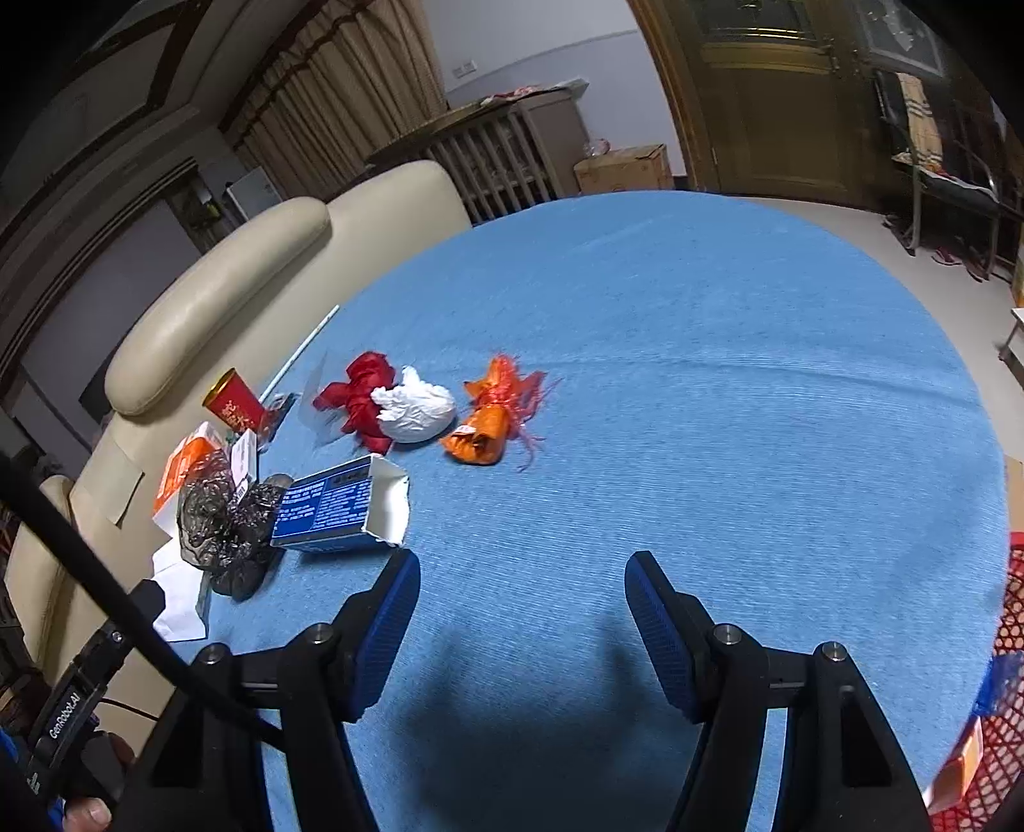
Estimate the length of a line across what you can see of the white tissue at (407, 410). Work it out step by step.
Real size ≈ 5.2 cm
Endpoints: (381, 430), (440, 386)
Size in pixels = √((440 - 381)² + (430 - 386)²) = 74 px
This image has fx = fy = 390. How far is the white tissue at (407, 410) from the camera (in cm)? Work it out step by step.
Distance = focal length × real size / size in pixels = 390 × 5.2 / 74 = 27.4 cm
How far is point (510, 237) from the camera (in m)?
0.517
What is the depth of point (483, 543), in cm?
21.2
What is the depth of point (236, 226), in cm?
300.4
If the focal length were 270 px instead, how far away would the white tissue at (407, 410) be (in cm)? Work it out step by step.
Distance = focal length × real size / size in pixels = 270 × 5.2 / 74 = 19.0 cm
